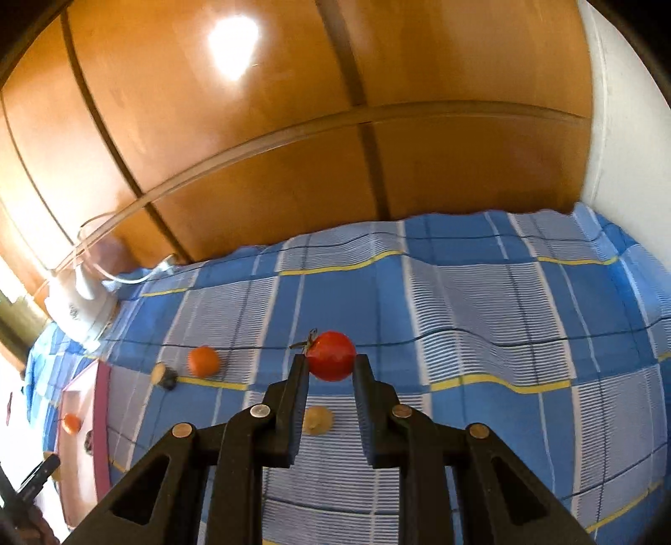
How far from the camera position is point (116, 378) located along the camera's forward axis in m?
0.295

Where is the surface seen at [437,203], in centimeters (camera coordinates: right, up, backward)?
(15.5, 13.0, -33.5)

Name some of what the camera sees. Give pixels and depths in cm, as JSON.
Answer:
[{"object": "red tomato", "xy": [331, 356], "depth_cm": 12.3}]

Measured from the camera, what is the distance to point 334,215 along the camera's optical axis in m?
0.370

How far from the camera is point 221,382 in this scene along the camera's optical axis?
25.8cm

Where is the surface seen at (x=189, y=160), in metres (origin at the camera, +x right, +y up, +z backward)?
(-0.206, 0.193, -0.300)

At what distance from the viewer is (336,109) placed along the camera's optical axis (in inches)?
9.83

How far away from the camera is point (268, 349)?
26.8cm

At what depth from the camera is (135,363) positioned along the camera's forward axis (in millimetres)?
307

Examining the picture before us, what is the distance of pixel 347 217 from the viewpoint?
371 millimetres

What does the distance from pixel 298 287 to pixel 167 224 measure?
0.297 meters

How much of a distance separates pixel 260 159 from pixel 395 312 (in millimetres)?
260

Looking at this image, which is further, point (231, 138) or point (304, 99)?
point (231, 138)

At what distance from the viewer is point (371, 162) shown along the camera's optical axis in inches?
11.88

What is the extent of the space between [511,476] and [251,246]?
430 mm

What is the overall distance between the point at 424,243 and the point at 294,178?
19.4 centimetres

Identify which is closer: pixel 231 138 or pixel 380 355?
pixel 380 355

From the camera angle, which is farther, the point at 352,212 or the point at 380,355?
the point at 352,212
